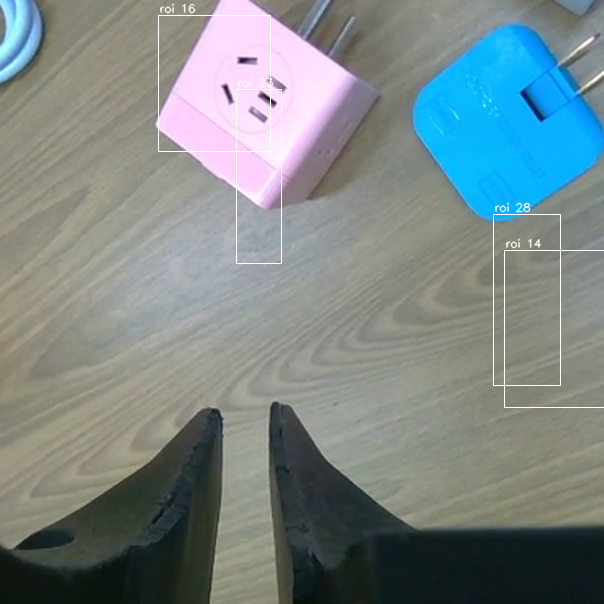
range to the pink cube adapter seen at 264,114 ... 0.232 m
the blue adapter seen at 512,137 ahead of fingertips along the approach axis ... 0.136 m
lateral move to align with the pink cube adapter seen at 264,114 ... 0.005 m right
